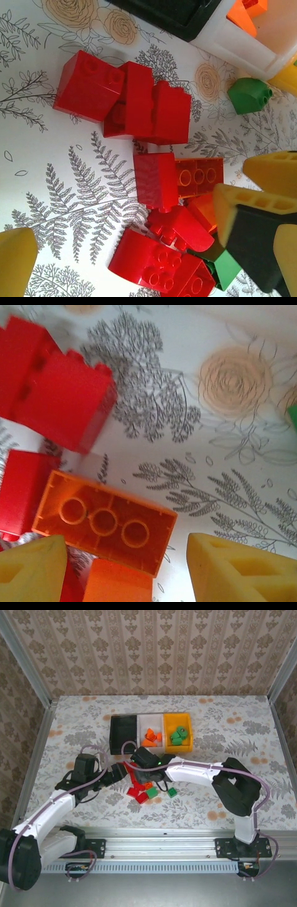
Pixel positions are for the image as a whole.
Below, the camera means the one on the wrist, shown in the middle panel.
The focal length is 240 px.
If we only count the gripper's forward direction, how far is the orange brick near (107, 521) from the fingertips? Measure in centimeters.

2.4cm.

